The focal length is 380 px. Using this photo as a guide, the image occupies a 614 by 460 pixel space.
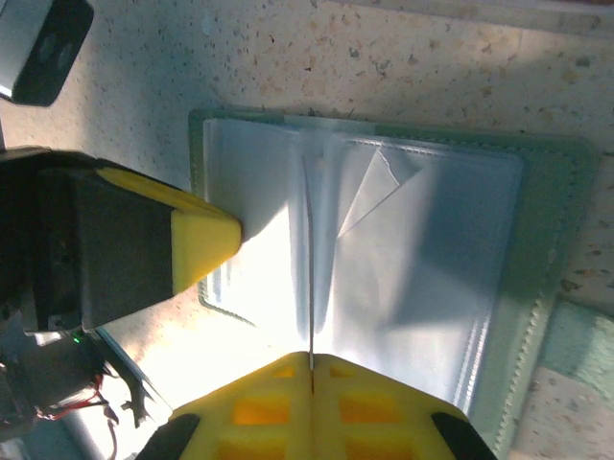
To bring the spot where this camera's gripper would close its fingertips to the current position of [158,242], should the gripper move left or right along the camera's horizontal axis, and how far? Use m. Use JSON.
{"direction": "left", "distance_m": 0.057}

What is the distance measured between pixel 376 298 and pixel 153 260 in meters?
0.084

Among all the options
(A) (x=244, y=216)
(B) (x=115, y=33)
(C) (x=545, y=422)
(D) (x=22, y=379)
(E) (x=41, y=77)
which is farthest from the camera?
(D) (x=22, y=379)

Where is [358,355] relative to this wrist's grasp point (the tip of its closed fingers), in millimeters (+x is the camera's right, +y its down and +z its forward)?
(19, 14, 57)

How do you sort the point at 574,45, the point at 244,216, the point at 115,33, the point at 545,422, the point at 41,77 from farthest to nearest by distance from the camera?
the point at 115,33 > the point at 244,216 > the point at 41,77 > the point at 545,422 > the point at 574,45

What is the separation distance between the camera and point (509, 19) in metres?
0.091

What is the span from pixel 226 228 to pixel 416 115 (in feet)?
0.296

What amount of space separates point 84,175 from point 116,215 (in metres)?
0.018

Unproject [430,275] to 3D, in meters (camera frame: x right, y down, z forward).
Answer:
(0.040, 0.014, 0.123)

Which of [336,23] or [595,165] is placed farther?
[336,23]

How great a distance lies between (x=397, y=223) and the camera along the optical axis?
0.125 m

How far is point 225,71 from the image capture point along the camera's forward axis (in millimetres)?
164

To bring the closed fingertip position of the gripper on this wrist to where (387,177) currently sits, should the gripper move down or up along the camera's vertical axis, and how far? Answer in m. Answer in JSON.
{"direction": "up", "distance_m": 0.053}

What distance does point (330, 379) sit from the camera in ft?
0.248

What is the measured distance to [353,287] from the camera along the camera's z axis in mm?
143

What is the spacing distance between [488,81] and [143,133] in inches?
7.78

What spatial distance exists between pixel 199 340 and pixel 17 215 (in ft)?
0.494

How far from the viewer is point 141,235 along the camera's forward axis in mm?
138

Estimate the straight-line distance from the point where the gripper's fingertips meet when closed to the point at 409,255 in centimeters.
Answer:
5.3

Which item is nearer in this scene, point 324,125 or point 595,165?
point 595,165

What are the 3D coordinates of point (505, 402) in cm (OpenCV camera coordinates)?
(6.2, 5.3, 11.7)

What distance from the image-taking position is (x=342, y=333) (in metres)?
0.151

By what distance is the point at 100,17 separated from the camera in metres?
0.226

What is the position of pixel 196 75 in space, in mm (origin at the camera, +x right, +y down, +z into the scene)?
(-54, -76, 179)

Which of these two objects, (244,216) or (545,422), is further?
(244,216)

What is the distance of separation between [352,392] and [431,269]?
0.207 feet

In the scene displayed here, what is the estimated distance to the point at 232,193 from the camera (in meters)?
0.181
